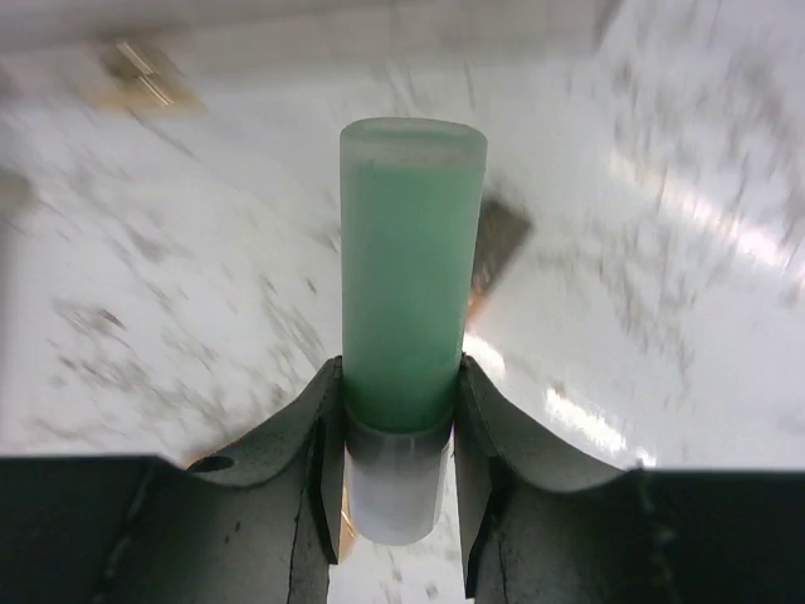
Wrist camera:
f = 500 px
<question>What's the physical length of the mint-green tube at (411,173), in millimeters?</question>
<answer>Looks like 75 millimeters.</answer>
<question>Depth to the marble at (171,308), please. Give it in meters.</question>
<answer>Depth: 0.340 meters.</answer>
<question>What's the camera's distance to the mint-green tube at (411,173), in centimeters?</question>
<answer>Approximately 9.4 centimeters.</answer>
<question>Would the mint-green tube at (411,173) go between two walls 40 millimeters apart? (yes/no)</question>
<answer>Yes</answer>
